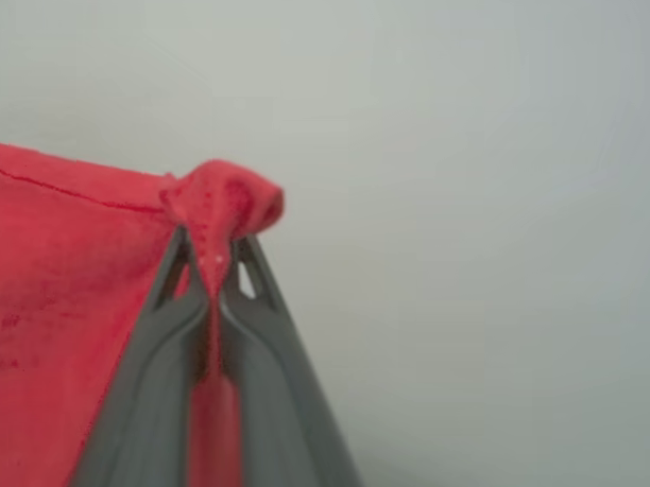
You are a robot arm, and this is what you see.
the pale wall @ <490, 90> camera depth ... 412 mm
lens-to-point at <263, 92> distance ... 445 mm
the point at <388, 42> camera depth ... 409 mm
